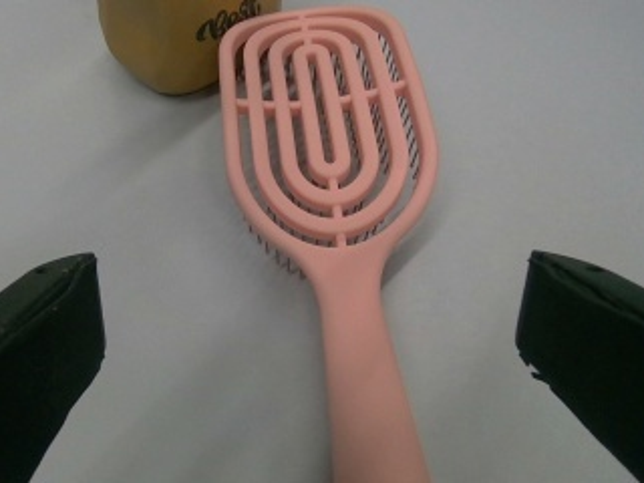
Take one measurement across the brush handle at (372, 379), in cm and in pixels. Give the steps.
Physical span: about 2.2 cm
Edges: (328, 390), (399, 373)
Span in the image = sqrt((399 - 328)^2 + (390 - 373)^2) = 73 px
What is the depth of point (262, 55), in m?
0.175
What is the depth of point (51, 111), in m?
0.208
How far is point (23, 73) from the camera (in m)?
0.219
